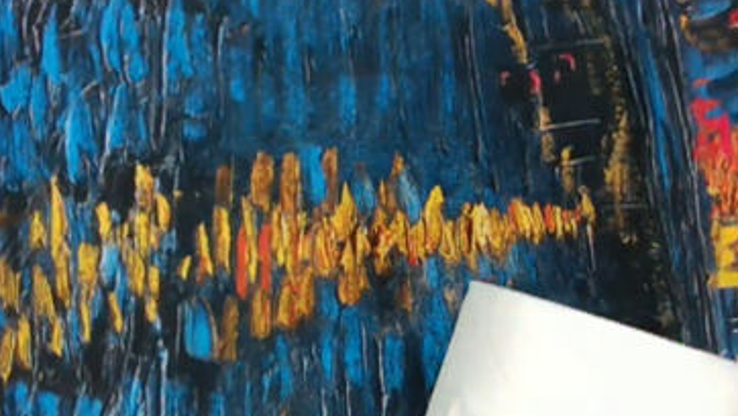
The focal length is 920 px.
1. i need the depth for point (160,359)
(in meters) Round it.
Estimated at 0.37 m.
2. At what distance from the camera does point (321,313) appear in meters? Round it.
I'd estimate 0.38 m.
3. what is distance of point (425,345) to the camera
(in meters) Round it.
Around 0.38 m.
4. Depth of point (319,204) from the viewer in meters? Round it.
Around 0.38 m.
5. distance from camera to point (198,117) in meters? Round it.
Around 0.38 m.
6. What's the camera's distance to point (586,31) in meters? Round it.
The depth is 0.39 m.
